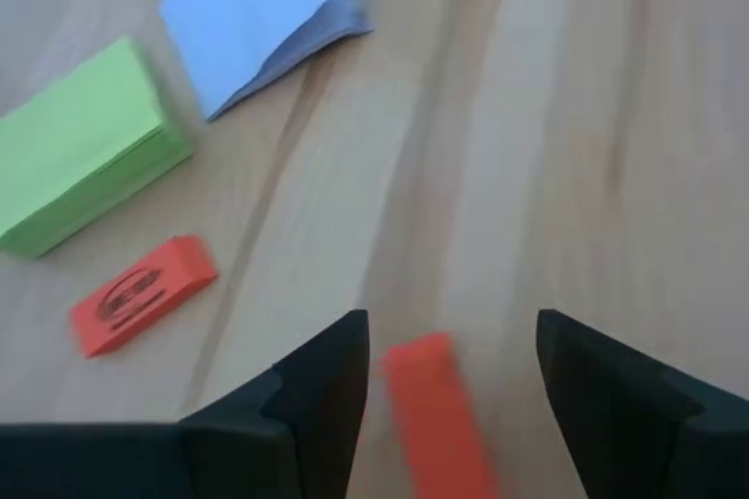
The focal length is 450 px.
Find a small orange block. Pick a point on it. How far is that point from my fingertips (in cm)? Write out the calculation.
Where the fingertips would meet: pixel (455, 331), depth ≈ 11.0 cm
Small orange block: pixel (171, 275), depth ≈ 15.1 cm
Ahead = object depth - fingertip depth = 15.1 - 11.0 = 4.1 cm
Right of the fingertips ≈ -9.2 cm
Down from the fingertips ≈ -1.2 cm
Total distance = √(ahead² + right² + down²) = √(4.1² + (-9.2)² + (-1.2)²) = 10.1 cm
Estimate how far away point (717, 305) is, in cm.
12.4
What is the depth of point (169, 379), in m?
0.144
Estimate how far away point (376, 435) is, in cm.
12.8
